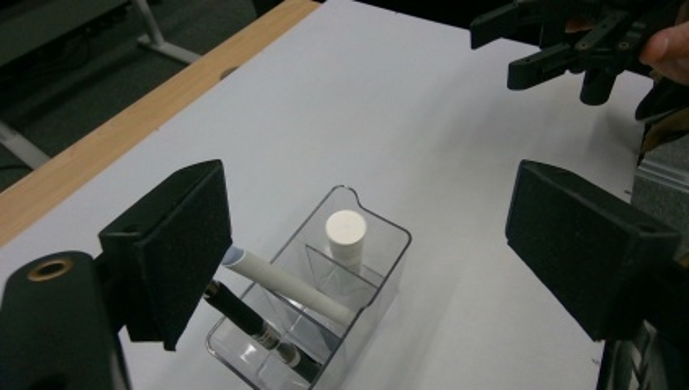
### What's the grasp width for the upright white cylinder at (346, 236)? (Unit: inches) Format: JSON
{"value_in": 0.9}

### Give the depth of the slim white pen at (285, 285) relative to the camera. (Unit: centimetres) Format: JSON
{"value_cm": 20.4}

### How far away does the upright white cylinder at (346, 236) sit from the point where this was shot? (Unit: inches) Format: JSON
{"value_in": 9.0}

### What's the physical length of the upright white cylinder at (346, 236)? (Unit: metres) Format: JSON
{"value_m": 0.039}

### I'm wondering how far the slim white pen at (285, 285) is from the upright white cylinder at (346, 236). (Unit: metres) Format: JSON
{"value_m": 0.050}

